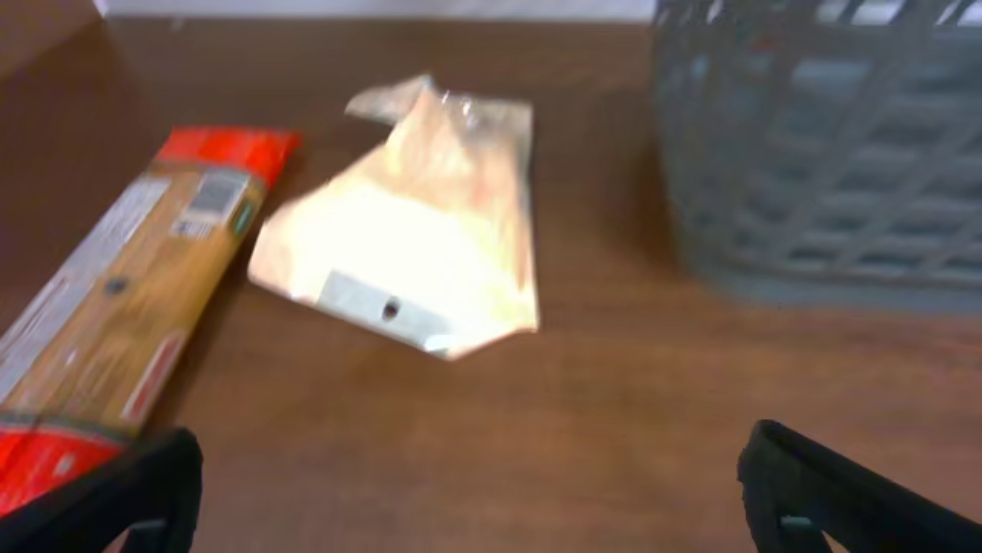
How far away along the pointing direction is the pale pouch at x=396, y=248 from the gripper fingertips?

15.9 centimetres forward.

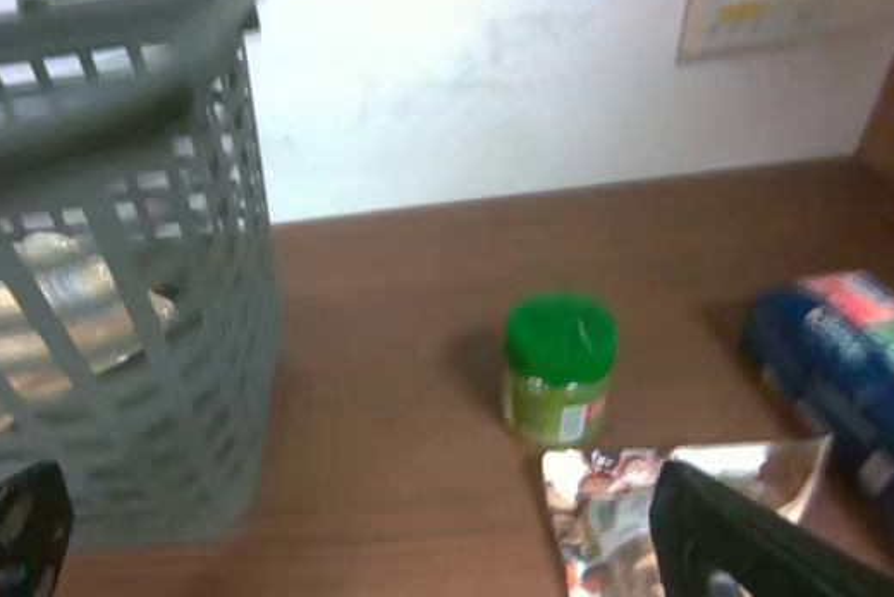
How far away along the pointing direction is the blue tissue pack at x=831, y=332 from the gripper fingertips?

22.7 centimetres forward.

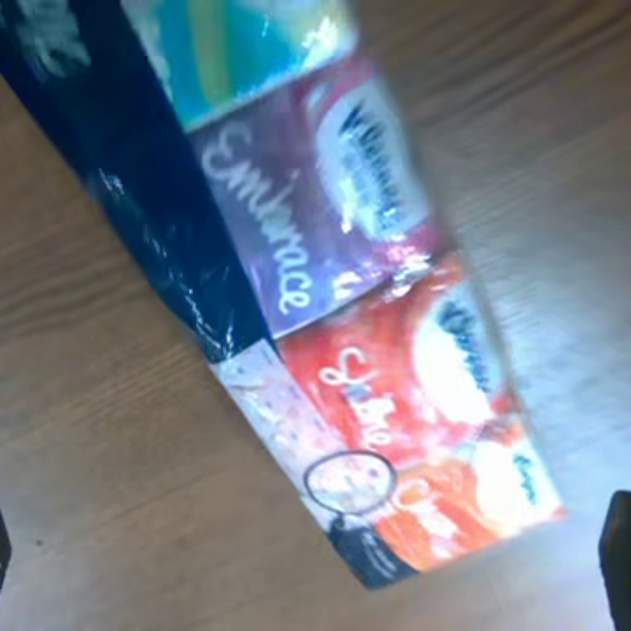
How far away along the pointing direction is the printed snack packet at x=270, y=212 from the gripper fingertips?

5.3 centimetres forward.

